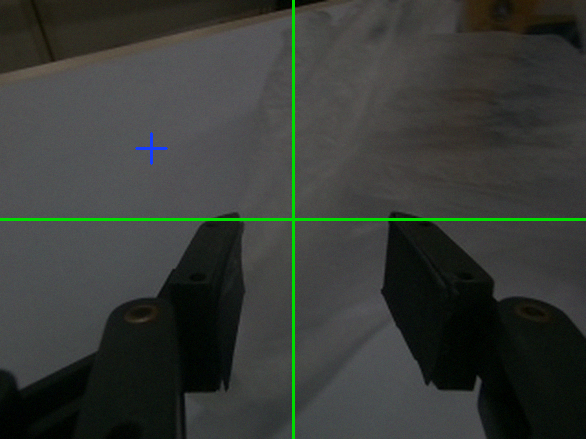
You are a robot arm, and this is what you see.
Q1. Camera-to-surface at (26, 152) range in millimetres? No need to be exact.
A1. 268 millimeters.

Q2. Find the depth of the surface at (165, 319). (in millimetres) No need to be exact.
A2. 66 millimeters.

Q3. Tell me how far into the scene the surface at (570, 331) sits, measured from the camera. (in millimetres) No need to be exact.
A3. 63 millimeters.

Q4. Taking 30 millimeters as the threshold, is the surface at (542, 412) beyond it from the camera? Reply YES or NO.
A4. YES.

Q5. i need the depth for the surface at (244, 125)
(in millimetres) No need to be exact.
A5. 316 millimeters.

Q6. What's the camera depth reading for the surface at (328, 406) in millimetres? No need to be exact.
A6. 170 millimeters.

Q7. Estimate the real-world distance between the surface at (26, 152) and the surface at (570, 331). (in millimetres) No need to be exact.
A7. 314 millimeters.

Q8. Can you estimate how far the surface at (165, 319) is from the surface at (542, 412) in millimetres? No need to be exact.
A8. 55 millimeters.

